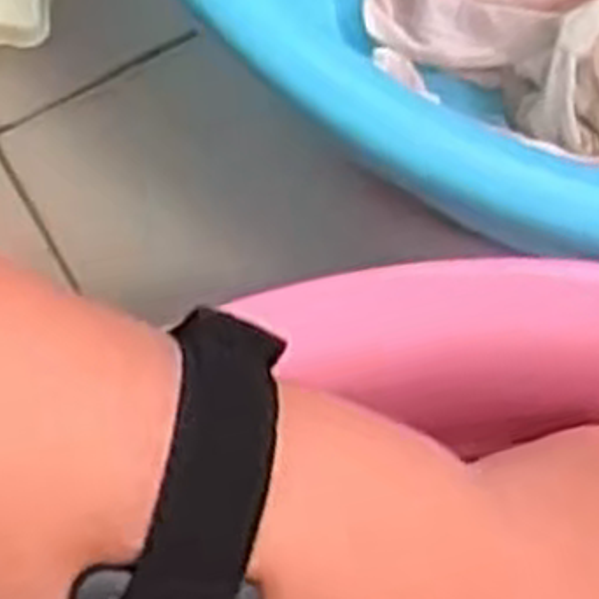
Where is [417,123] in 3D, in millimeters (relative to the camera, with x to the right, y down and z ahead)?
(35, -51, 395)

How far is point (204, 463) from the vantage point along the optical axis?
9.98 inches

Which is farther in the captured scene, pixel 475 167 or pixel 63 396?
pixel 475 167

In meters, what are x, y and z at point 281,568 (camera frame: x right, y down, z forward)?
(-0.003, 0.050, 0.256)

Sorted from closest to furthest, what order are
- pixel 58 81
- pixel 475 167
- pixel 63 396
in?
1. pixel 63 396
2. pixel 475 167
3. pixel 58 81

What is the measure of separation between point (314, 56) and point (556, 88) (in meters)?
0.172

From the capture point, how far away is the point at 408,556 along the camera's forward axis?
271 millimetres

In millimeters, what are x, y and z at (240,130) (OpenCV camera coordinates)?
(-27, -79, 632)

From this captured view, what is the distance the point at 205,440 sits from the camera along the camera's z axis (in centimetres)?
25.6

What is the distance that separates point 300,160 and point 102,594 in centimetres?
41.6

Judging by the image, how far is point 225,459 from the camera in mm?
256

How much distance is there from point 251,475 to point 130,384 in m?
0.029

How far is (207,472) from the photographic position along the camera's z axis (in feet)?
0.830

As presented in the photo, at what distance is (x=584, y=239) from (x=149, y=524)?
0.185m

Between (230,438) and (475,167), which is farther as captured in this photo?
(475,167)

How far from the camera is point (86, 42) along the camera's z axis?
59.2cm

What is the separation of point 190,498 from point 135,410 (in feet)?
0.062

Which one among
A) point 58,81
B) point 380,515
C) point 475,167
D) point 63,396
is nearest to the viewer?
point 63,396

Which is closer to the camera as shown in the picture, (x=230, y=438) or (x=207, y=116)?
(x=230, y=438)

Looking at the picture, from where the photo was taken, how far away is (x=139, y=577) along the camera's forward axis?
24.6 centimetres

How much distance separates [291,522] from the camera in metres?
0.259

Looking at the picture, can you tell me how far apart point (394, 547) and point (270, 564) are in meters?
0.029

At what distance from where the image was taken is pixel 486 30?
0.560 metres
